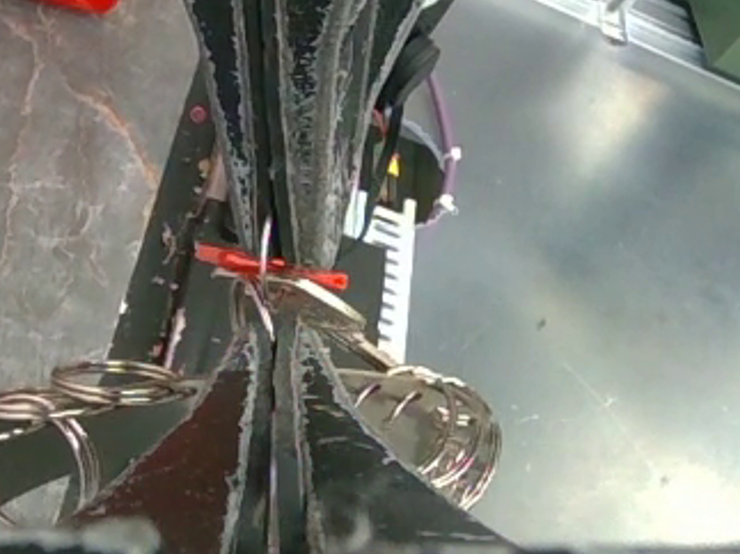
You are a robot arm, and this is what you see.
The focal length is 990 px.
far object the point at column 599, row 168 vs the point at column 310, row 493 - the point at column 599, row 168
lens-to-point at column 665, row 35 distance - 878 millimetres
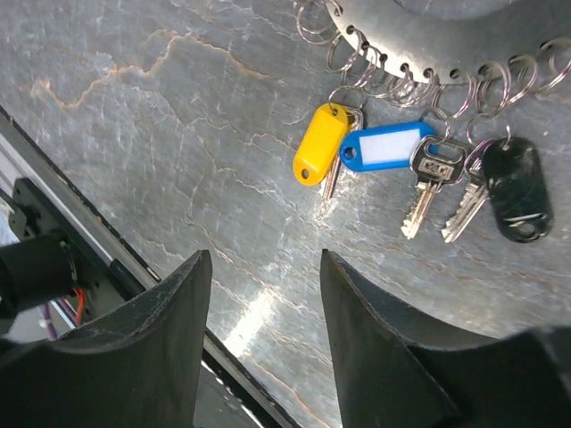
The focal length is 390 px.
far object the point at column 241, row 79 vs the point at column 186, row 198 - the point at column 186, row 198
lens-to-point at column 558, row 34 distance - 158 millimetres
